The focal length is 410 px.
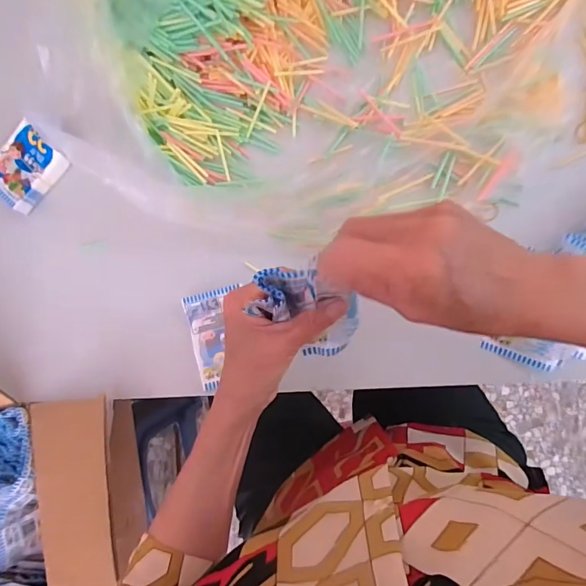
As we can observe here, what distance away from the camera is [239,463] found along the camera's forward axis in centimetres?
33.2

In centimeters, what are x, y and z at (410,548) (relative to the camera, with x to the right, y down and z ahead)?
(7.0, 15.7, 24.9)

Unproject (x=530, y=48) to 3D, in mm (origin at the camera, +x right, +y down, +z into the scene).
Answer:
(233, -241, 465)

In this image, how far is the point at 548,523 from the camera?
0.808 ft

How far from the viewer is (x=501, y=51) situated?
0.475m

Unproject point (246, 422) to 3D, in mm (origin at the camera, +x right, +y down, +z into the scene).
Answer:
(-38, 105, 319)

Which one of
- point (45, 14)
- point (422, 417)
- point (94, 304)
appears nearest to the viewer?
point (45, 14)

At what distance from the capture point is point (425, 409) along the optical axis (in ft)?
2.069

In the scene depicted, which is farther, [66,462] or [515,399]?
[515,399]

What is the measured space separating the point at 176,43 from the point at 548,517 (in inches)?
20.13

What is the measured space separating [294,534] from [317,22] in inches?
20.09

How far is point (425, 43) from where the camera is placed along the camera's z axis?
18.93 inches

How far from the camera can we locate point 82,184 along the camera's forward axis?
0.518 meters

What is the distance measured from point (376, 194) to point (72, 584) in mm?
552

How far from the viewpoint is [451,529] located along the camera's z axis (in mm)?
255

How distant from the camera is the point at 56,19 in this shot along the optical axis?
39.1 cm

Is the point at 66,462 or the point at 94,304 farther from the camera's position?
the point at 94,304

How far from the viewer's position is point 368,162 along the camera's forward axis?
1.481 ft

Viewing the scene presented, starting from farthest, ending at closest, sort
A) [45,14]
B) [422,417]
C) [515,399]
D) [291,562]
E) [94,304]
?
1. [515,399]
2. [422,417]
3. [94,304]
4. [45,14]
5. [291,562]

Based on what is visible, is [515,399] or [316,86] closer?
[316,86]

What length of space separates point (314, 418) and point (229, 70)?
46.4 cm

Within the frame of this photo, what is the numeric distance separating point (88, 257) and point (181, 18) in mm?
299

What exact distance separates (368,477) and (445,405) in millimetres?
341
